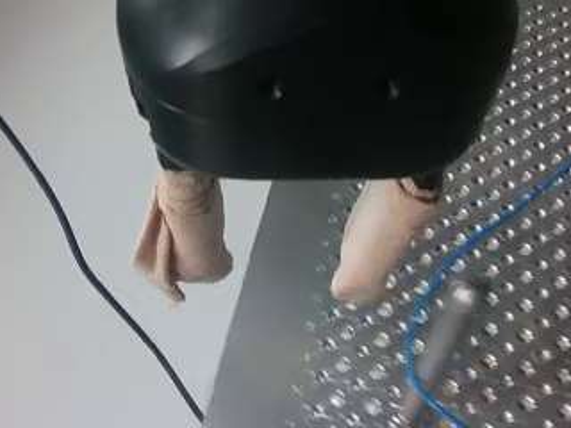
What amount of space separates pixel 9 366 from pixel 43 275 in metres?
0.067

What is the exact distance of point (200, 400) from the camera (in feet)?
1.074

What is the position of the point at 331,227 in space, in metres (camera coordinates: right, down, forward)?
(0.031, 0.009, 0.376)

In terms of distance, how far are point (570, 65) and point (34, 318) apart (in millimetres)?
449

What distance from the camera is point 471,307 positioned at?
17.7cm

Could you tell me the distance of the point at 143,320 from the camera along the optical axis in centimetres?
36.1

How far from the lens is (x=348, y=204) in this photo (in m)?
0.386

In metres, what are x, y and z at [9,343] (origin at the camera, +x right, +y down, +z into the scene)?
(-0.185, 0.087, 0.354)

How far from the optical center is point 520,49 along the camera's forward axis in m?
0.464

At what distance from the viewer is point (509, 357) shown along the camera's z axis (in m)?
0.319

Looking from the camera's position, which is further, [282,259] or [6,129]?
[282,259]

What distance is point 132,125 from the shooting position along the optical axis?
47.0 cm

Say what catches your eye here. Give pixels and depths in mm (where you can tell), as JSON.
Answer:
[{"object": "black cable", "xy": [57, 209]}, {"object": "metal post", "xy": [436, 346], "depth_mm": 208}, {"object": "thin blue cable", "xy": [514, 209]}]

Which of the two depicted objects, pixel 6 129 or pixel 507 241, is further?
pixel 507 241

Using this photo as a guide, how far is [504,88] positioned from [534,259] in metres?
0.154

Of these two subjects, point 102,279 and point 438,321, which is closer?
point 438,321

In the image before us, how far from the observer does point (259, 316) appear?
0.341m

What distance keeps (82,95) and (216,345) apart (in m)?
0.279
